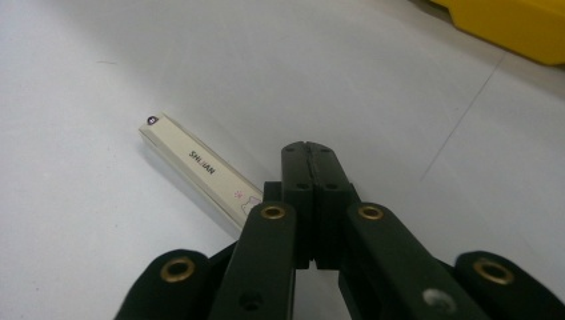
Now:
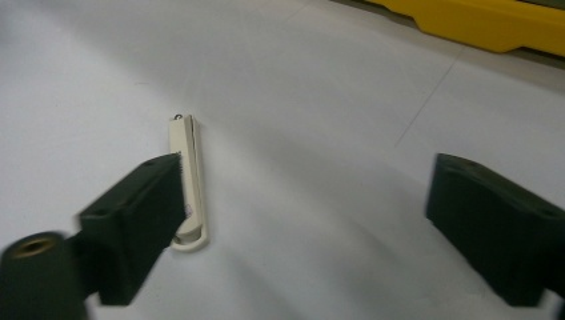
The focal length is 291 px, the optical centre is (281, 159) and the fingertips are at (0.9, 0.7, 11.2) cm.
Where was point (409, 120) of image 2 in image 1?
[439, 146]
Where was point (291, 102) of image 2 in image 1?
[295, 106]
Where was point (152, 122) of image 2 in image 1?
[116, 118]
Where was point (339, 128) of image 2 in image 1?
[353, 149]
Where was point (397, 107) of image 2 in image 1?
[425, 126]
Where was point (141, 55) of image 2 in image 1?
[109, 24]
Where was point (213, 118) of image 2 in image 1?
[196, 120]
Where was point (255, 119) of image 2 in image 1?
[248, 126]
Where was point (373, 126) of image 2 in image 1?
[395, 149]
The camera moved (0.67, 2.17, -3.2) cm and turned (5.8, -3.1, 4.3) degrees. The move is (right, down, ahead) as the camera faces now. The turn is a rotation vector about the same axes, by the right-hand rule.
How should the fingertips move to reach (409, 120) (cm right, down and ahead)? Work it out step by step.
In image 1: (439, 146)
Lens distortion: small
Corrected for the turn = (439, 146) rotated by (-5.8, 3.1, -4.3) degrees = (459, 163)
Disparity in x = 459 - 409 = 50 px
Pixels from centre = 459 - 281 = 178 px
Depth = (focal length * move right - pixels from centre * move ahead) / disparity = (291 * 0.67 - 178 * (-3.2)) / 50 = (194.97 - (-569.6)) / 50 = 764.57 / 50 = 15.3 cm
Right of the camera = (x - centre x) * depth / focal length = (409 - 281) * 15.3 / 291 = 6.7 cm
Down from the camera = (y - centre y) * depth / focal length = (120 - 159) * 15.3 / 291 = -2.1 cm
Offset = (right, down, depth) - fingertips = (6.7, -2.1, 15.3) - (0.9, 0.7, 11.2) = (5.8, -2.8, 4.1) cm
Would closing now pinch that exact spot? no
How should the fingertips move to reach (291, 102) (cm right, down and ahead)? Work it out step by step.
In image 1: (295, 106)
Lens distortion: small
Corrected for the turn = (295, 106) rotated by (-5.8, 3.1, -4.3) degrees = (308, 134)
Disparity in y = 134 - 102 = 32 px
Pixels from centre = 134 - 159 = -25 px
Depth = (focal length * move down - pixels from centre * move ahead) / disparity = (291 * 2.17 - (-25) * (-3.2)) / 32 = (631.47 - 80) / 32 = 551.47 / 32 = 17.2 cm
Right of the camera = (x - centre x) * depth / focal length = (291 - 281) * 17.2 / 291 = 0.6 cm
Down from the camera = (y - centre y) * depth / focal length = (102 - 159) * 17.2 / 291 = -3.4 cm
Offset = (right, down, depth) - fingertips = (0.6, -3.4, 17.2) - (0.9, 0.7, 11.2) = (-0.3, -4.1, 6.0) cm
Would closing now pinch that exact spot? no
